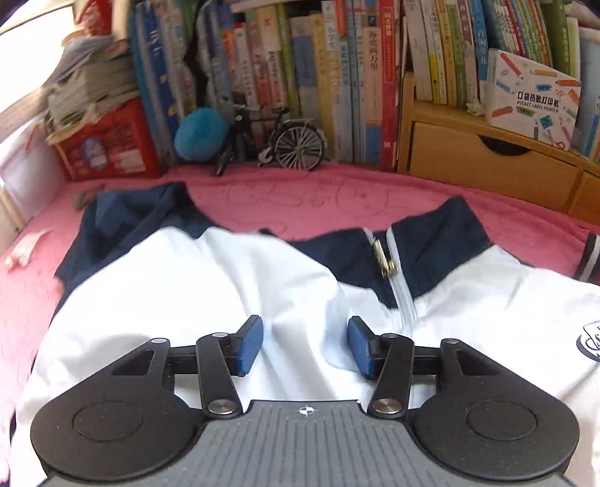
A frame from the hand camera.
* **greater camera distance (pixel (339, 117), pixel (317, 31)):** Pixel (339, 117)
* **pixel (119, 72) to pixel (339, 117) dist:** 33.7 cm
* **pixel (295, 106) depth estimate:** 33.4 cm
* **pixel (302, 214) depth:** 29.0 cm
